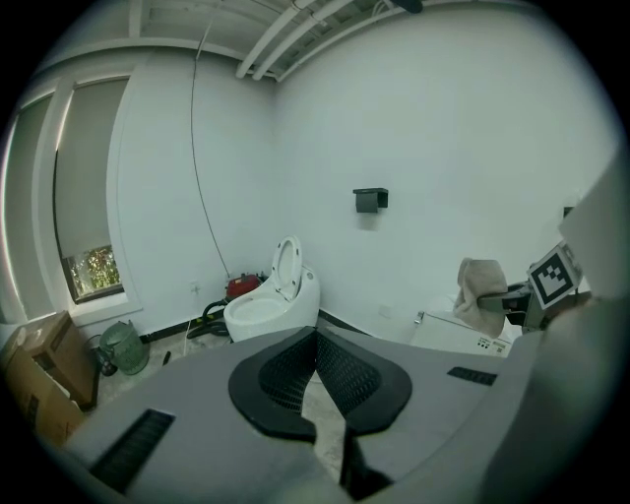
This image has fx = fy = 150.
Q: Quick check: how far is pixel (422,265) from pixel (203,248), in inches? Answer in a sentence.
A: The direct distance between pixel (422,265) and pixel (203,248) works out to 66.3 in.
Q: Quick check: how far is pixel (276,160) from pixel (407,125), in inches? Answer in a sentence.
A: The direct distance between pixel (276,160) and pixel (407,125) works out to 50.8 in.
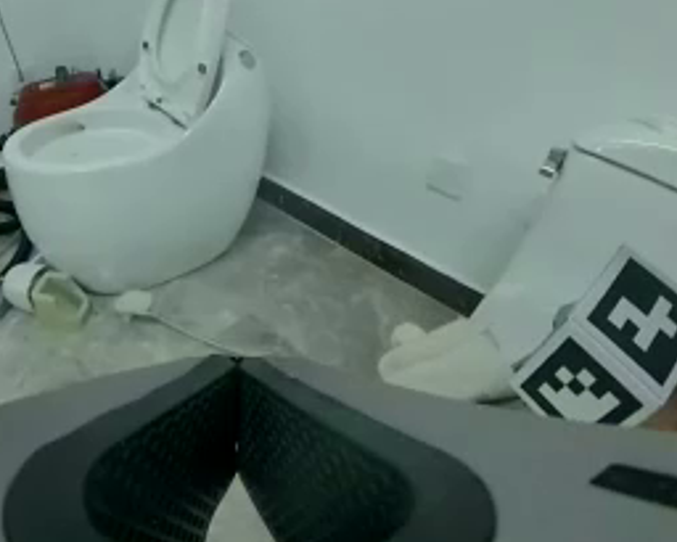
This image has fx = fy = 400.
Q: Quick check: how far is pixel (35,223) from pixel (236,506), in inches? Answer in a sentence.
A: The direct distance between pixel (35,223) and pixel (236,506) works out to 27.7 in.
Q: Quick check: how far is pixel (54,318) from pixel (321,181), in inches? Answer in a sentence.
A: The direct distance between pixel (54,318) and pixel (321,181) works out to 33.3 in.
